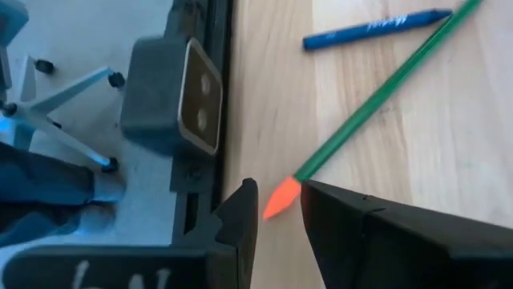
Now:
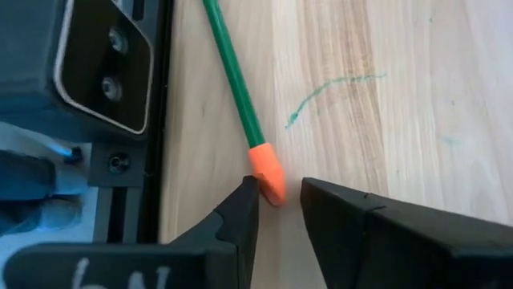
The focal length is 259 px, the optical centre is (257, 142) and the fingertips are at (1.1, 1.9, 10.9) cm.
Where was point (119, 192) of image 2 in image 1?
[191, 197]
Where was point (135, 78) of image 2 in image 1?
[213, 109]
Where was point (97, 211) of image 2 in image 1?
[176, 212]
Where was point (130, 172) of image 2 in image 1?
[202, 182]
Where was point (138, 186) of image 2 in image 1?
[207, 193]
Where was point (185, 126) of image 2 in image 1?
[244, 146]
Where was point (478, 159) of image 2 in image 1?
[493, 180]
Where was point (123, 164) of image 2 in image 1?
[197, 174]
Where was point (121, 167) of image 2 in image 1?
[196, 177]
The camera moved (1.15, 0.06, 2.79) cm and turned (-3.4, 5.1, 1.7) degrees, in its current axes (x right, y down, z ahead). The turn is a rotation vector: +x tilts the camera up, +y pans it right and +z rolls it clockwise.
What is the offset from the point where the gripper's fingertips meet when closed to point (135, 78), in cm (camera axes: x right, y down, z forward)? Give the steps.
Same point in image 1: (213, 109)
Lens distortion: small
Corrected for the turn = (213, 109) rotated by (3.4, -5.1, -1.7) degrees = (187, 94)
Shift in x = 187 − 135 = 52 px
Pixels from centre = 187 − 257 = -70 px
Depth = (focal length × move right − pixels from centre × move ahead) ÷ shift = (259 × 1.15 − (-70) × 2.79) ÷ 52 = (297.85 − (-195.3)) ÷ 52 = 493.15 ÷ 52 = 9.5 cm
Right of the camera = (x − centre x) × depth ÷ focal length = (135 − 257) × 9.5 ÷ 259 = -4.5 cm
Down from the camera = (y − centre y) × depth ÷ focal length = (78 − 142) × 9.5 ÷ 259 = -2.3 cm
From the fingertips = (right, down, depth) − fingertips = (-4.5, -2.3, 9.5) − (1.1, 1.9, 10.9) = (-5.6, -4.2, -1.4) cm
Between the fingers? no
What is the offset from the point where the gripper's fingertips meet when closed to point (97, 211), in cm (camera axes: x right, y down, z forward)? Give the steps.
Same point in image 1: (176, 212)
Lens distortion: small
Corrected for the turn = (176, 212) rotated by (3.4, -5.1, -1.7) degrees = (153, 200)
Shift in x = 153 − 97 = 56 px
Pixels from centre = 153 − 257 = -104 px
Depth = (focal length × move right − pixels from centre × move ahead) ÷ shift = (259 × 1.15 − (-104) × 2.79) ÷ 56 = (297.85 − (-290.16)) ÷ 56 = 588.01 ÷ 56 = 10.5 cm
Right of the camera = (x − centre x) × depth ÷ focal length = (97 − 257) × 10.5 ÷ 259 = -6.5 cm
Down from the camera = (y − centre y) × depth ÷ focal length = (211 − 142) × 10.5 ÷ 259 = 2.8 cm
From the fingertips = (right, down, depth) − fingertips = (-6.5, 2.8, 10.5) − (1.1, 1.9, 10.9) = (-7.6, 0.9, -0.4) cm
Between the fingers? no
